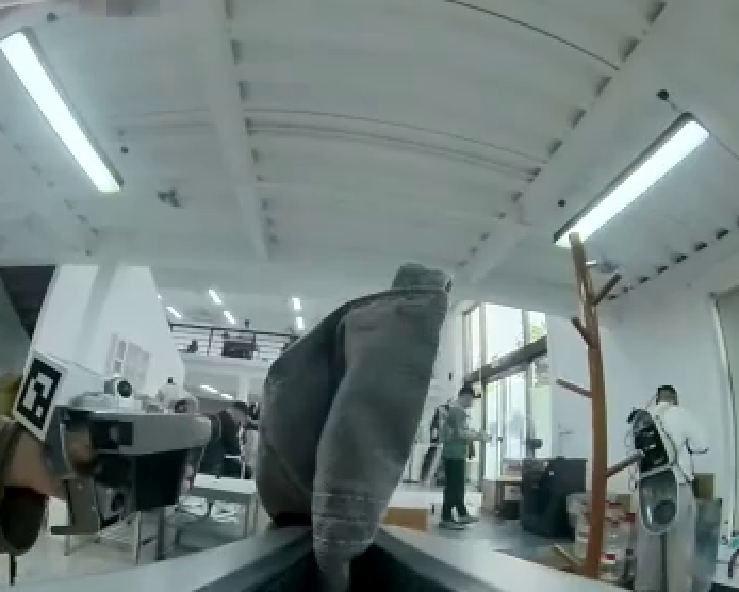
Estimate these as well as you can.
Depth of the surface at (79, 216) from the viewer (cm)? about 248 cm
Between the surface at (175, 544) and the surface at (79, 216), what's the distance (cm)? about 315 cm
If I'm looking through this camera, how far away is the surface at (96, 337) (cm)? about 242 cm
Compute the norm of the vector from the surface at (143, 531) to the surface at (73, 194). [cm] about 294 cm
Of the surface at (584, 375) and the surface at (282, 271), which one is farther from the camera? the surface at (584, 375)
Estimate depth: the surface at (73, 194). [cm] about 223 cm
